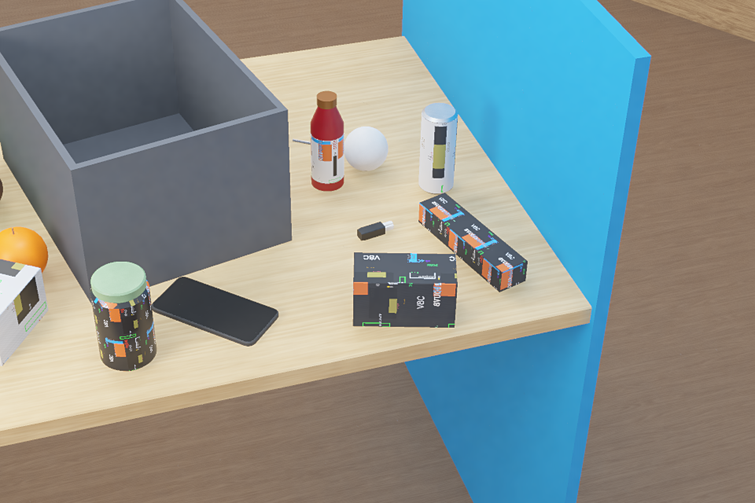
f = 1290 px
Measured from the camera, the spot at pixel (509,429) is 2.16 meters away.
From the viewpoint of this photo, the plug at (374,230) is 1.85 meters away.
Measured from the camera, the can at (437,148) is 1.89 meters away.
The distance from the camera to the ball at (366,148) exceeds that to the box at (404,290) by 0.28 meters.
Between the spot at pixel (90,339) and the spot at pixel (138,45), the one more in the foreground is the spot at pixel (90,339).
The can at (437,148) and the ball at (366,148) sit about 0.12 meters from each other.
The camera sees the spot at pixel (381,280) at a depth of 1.66 meters.
